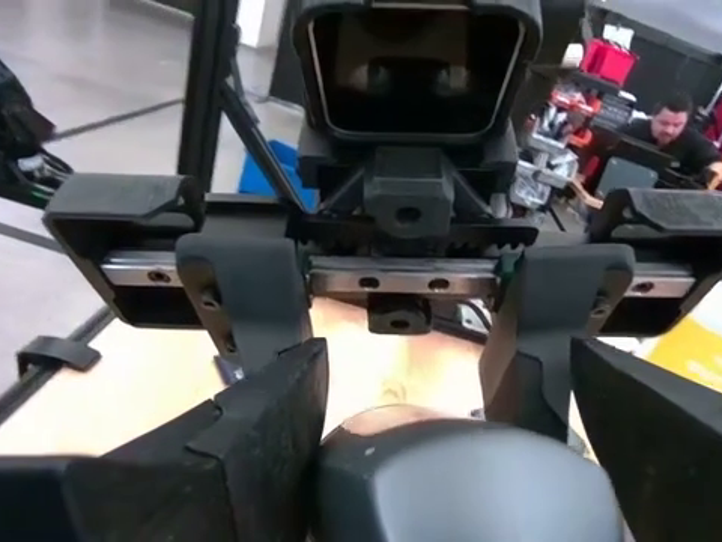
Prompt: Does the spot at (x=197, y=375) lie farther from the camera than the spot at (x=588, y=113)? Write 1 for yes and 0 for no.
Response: 0

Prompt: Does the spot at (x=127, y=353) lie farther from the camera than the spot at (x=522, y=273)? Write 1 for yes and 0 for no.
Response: 1

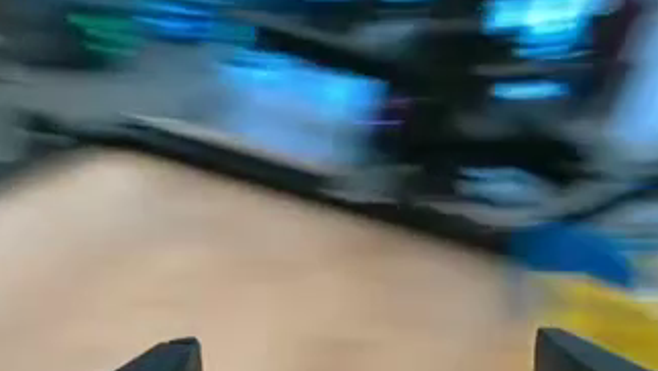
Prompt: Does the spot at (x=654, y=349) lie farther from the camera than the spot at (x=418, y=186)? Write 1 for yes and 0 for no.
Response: 0

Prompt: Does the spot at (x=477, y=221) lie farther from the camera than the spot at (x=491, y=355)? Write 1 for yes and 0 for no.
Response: 1

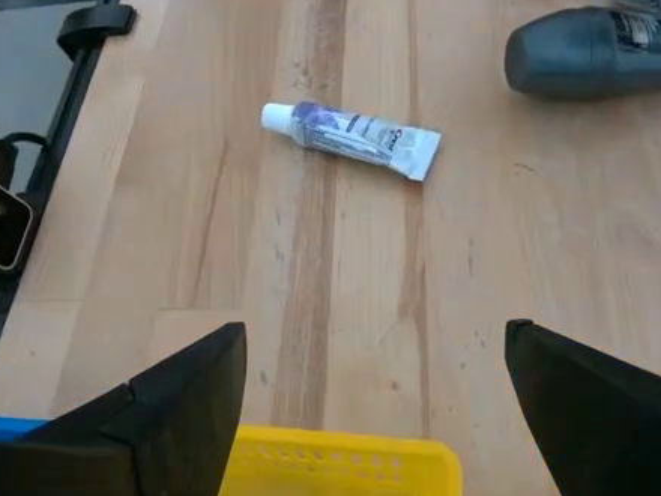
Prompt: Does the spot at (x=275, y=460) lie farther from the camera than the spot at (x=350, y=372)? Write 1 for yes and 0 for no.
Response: 0

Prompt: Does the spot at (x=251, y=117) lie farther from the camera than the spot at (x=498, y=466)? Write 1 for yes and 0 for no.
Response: 1

